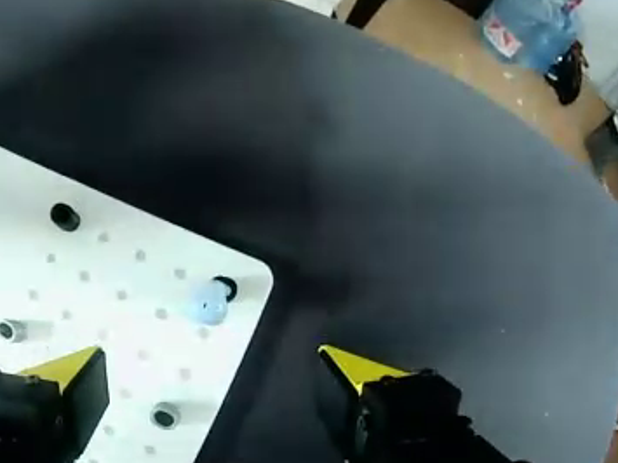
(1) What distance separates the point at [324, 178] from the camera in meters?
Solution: 0.195 m
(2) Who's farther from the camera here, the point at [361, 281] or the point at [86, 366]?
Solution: the point at [361, 281]
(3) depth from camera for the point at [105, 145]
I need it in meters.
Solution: 0.167 m
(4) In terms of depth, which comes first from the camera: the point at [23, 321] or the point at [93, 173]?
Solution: the point at [23, 321]
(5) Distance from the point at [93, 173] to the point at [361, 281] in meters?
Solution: 0.147 m
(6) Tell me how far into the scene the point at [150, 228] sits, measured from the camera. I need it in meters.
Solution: 0.157 m
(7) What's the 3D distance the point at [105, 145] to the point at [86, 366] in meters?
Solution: 0.128 m
